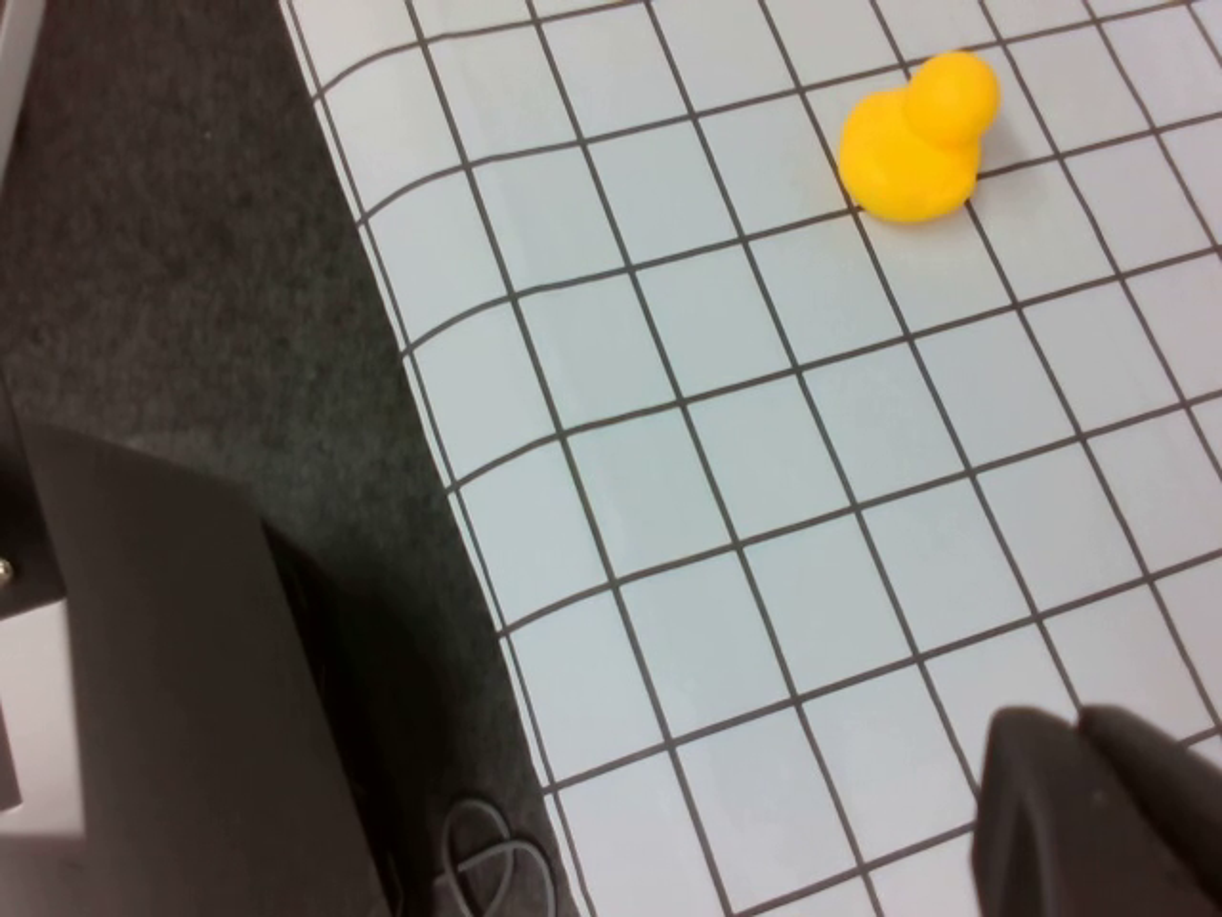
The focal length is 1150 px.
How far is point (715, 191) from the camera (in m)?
0.390
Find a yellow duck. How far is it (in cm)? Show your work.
Location: (921, 142)
Edge pixels: (850, 114), (980, 152)
Size in pixels = √((980 − 850)² + (152 − 114)²) = 135 px
Actual size ≈ 4.4 cm
Depth = focal length × actual size / size in pixels = 1150 × 4.4 / 135 = 37.5 cm
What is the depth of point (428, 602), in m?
1.171
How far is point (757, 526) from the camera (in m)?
0.358
